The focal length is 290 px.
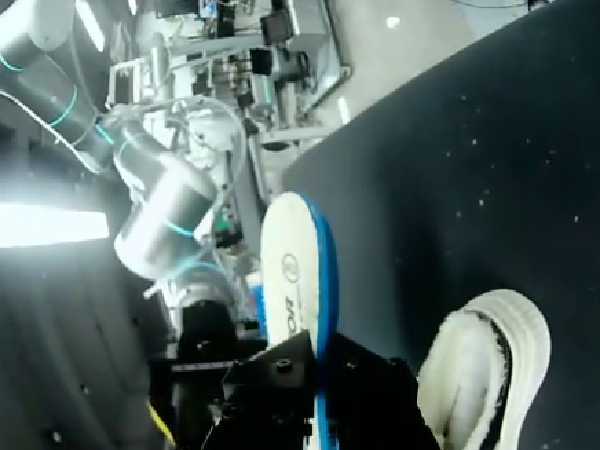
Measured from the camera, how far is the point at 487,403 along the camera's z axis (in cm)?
12.2

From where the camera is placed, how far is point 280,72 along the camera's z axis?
1.960 m

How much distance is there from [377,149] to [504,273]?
180mm

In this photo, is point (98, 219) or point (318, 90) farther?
point (98, 219)

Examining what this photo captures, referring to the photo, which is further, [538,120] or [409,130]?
[409,130]

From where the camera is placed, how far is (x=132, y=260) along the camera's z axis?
14.13 inches

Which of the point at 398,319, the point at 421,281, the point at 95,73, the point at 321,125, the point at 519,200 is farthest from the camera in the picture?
the point at 95,73

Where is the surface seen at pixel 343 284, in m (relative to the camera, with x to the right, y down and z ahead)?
(0.071, 0.097, 0.466)

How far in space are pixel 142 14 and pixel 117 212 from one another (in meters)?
3.456

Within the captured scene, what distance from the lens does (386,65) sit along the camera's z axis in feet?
4.040

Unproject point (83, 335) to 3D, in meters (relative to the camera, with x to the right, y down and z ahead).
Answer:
(-2.606, 1.279, 2.566)

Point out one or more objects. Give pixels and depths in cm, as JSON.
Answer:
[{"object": "insole", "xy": [289, 292], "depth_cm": 11.8}, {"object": "white shoe", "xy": [489, 390], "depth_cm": 12.4}]

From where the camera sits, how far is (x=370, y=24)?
123.1 centimetres

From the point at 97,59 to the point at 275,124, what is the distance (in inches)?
129.82

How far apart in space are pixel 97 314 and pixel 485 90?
4196mm

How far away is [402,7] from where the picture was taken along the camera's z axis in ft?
3.192

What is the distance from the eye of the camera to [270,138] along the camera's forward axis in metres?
1.294

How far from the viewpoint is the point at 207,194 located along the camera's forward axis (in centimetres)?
36.9
